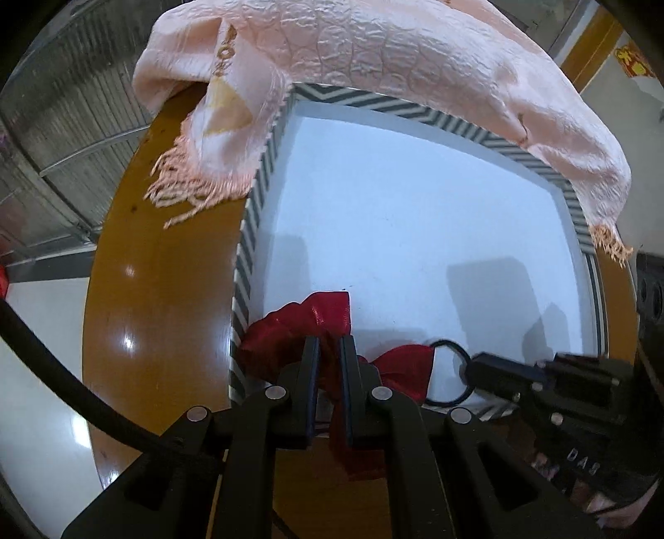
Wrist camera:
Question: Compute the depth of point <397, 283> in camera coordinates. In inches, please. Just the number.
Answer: 6.1

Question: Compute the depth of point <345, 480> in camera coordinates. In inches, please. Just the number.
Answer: 4.6

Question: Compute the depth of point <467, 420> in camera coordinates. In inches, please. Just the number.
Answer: 2.4

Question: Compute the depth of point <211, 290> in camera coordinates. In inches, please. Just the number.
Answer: 5.6

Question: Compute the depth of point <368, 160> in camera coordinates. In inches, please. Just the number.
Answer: 7.1

